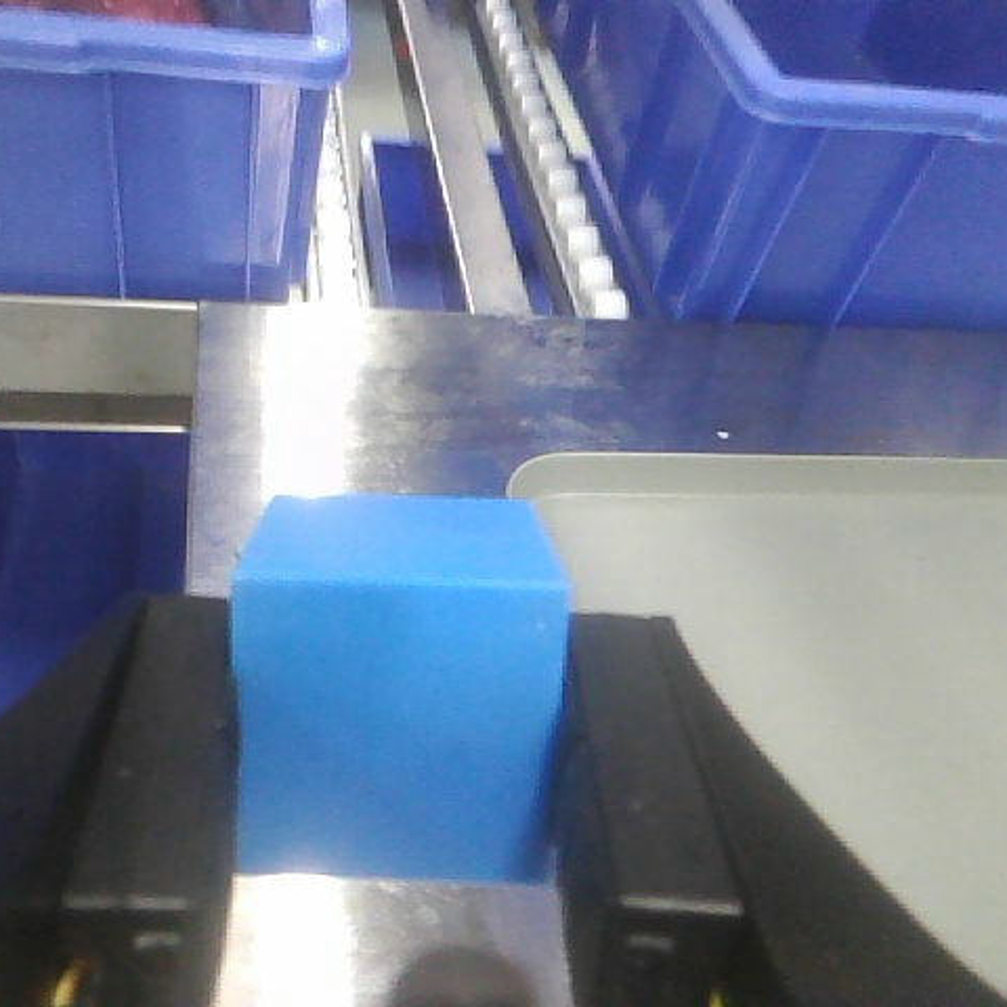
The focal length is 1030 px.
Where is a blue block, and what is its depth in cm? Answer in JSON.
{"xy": [399, 619], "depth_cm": 10.1}
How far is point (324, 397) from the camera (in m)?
0.487
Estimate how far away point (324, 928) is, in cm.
29.9
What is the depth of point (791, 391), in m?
0.539
